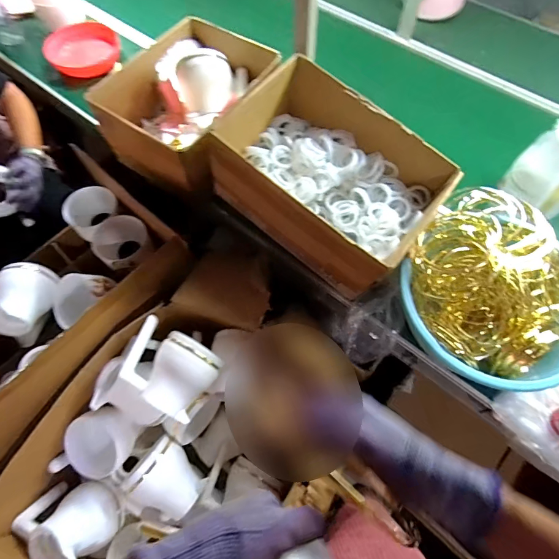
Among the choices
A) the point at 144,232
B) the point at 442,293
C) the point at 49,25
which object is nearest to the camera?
the point at 442,293

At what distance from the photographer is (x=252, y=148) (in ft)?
2.80

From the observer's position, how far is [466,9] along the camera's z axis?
1.29m

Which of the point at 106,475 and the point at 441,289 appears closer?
the point at 441,289

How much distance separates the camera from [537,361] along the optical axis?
0.72 m

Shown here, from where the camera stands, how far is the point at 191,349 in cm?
75.7

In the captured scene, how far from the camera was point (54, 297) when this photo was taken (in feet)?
3.01

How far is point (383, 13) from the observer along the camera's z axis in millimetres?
1636

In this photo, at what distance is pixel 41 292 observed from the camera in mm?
900

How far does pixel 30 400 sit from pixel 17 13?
1.28m

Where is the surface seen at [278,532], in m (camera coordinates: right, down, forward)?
(-0.001, 0.171, 0.247)

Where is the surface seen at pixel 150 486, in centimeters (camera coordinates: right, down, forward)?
(-27.3, 43.8, 77.5)

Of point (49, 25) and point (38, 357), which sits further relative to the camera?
point (49, 25)

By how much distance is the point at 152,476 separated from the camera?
782mm

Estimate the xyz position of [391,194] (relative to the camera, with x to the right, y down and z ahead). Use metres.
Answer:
(0.251, -0.191, 0.822)

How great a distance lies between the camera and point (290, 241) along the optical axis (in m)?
0.81

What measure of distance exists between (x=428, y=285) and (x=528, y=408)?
32.5cm

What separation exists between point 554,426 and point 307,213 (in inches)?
25.15

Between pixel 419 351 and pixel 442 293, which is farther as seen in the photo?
pixel 419 351

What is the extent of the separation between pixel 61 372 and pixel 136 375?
0.16m

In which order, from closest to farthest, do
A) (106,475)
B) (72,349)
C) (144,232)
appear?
(72,349) → (106,475) → (144,232)

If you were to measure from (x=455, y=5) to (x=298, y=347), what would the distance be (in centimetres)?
133.1

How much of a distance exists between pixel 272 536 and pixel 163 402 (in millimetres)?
543
